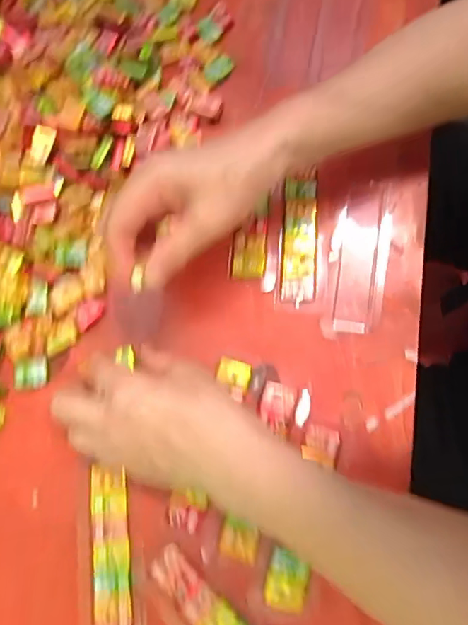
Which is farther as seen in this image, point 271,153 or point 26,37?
point 26,37

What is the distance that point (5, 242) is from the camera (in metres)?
0.42

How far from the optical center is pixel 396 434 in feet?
1.26

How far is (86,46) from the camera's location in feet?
1.47

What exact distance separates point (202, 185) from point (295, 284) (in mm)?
131

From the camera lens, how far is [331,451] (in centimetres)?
38.5

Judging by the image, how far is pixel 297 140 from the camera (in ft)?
1.09

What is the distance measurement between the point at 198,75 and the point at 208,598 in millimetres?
417

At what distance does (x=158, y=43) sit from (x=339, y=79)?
0.714 ft

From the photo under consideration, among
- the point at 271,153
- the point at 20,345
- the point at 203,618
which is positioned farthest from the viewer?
the point at 20,345

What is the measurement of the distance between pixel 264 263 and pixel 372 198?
113mm

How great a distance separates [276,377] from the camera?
40.3 centimetres

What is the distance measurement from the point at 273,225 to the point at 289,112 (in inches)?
4.36

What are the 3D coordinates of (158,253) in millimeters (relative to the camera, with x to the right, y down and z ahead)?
(-46, -40, 328)

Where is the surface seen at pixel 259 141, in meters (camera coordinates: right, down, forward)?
(0.018, -0.114, 0.327)

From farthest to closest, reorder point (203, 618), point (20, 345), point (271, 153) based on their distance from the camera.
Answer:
1. point (20, 345)
2. point (203, 618)
3. point (271, 153)

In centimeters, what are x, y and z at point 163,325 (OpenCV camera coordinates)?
(-5.3, 0.7, 42.3)

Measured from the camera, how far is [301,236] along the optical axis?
423mm

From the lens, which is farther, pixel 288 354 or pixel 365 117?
pixel 288 354

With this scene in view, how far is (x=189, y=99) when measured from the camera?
0.45 metres

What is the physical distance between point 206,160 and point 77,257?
163mm

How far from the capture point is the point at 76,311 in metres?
0.43
